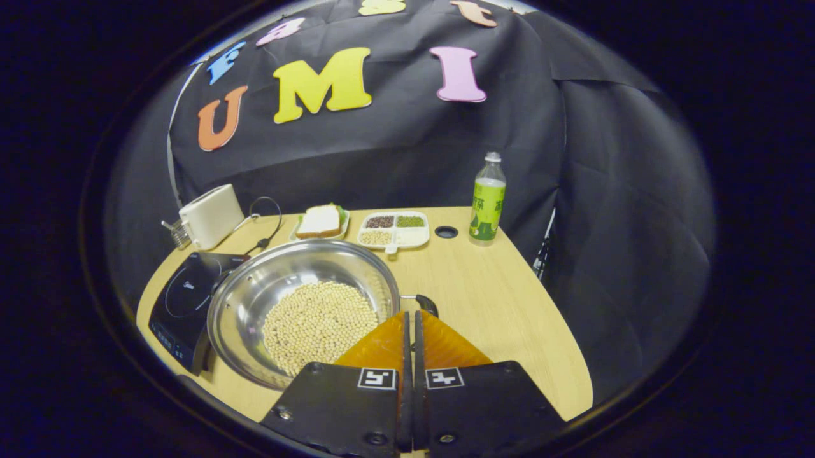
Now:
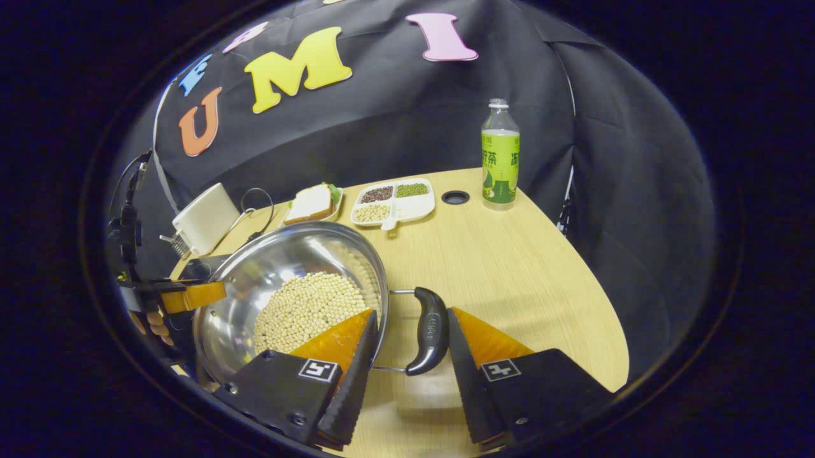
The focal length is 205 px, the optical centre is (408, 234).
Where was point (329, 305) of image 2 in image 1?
[339, 308]
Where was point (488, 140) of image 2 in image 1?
[479, 189]
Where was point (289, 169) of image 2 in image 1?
[298, 184]
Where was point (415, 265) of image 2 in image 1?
[410, 285]
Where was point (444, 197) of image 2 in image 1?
[437, 231]
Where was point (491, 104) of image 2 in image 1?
[487, 158]
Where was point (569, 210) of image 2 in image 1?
[548, 248]
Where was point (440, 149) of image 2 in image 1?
[437, 185]
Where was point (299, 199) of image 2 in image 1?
[309, 215]
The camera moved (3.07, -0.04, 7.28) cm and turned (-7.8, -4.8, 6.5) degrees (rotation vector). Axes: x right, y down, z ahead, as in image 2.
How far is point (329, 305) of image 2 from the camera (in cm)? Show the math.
Match in image 1: (339, 308)
Lens distortion: too large to triangulate
Depth ≈ 21.4 cm
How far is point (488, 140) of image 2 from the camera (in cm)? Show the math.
Match in image 1: (479, 189)
Lens distortion: too large to triangulate
Depth ≈ 26.6 cm
